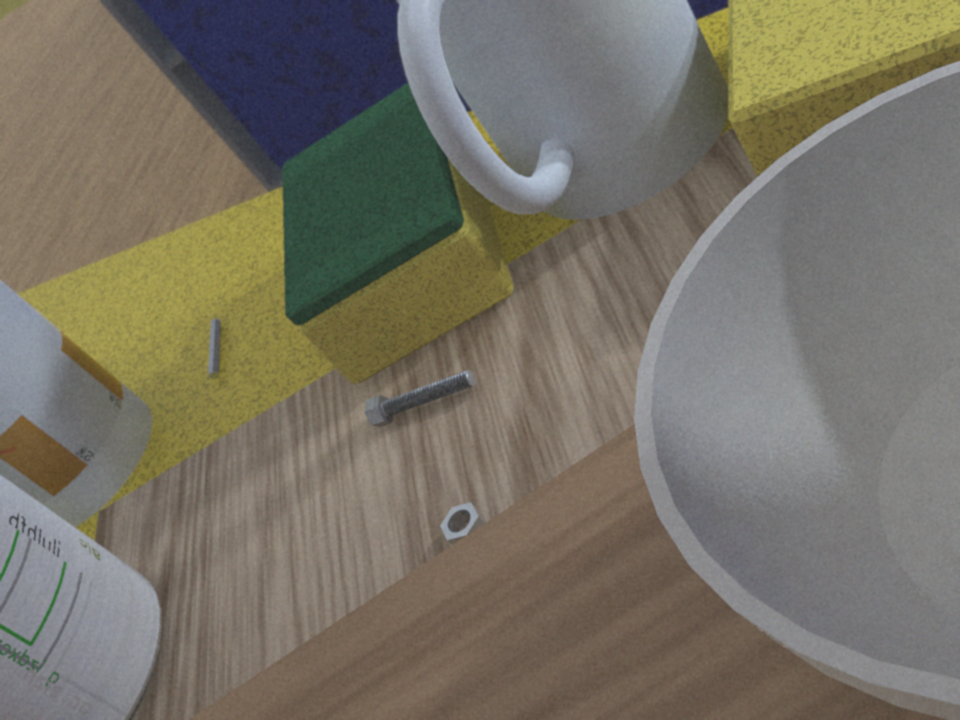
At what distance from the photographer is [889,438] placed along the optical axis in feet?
0.655

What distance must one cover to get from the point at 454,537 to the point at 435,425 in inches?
1.85

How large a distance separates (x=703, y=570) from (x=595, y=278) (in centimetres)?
16.3

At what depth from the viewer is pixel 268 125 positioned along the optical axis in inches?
34.07

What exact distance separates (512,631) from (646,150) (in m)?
0.147

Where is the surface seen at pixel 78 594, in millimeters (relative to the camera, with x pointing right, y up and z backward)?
(-104, -61, -278)

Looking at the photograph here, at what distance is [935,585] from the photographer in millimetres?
178

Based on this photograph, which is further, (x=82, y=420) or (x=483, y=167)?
(x=82, y=420)

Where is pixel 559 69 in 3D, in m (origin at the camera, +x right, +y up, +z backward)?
(0.021, 0.077, -0.286)

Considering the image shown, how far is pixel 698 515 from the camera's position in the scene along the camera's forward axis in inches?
6.61

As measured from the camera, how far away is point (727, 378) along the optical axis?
0.195 meters

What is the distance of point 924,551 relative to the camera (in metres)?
0.183

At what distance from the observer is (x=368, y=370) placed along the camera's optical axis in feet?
1.077

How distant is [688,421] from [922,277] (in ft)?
0.192

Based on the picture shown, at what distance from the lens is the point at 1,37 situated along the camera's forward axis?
5.457 m

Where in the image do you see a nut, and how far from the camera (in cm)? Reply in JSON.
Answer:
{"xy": [459, 520], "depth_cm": 26.9}

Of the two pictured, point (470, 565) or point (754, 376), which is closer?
point (754, 376)

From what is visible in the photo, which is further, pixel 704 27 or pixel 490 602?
pixel 704 27
